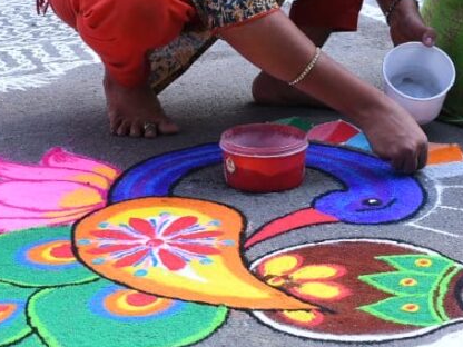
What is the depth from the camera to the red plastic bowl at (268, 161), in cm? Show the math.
Edge pixels: (218, 144), (308, 144)
Actual size across the view ~ 16.0 cm
Size in the image = 308 - 218 = 90 px
Focal length ~ 1150 px
Depth = focal length * actual size / size in the image = 1150 * 16.0 / 90 = 204.4 cm
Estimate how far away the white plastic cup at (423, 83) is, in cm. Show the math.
Edge pixels: (420, 42), (420, 124)
Actual size across the view ~ 16.9 cm
Size in the image = 124 - 42 = 82 px
Depth = focal length * actual size / size in the image = 1150 * 16.9 / 82 = 237.0 cm
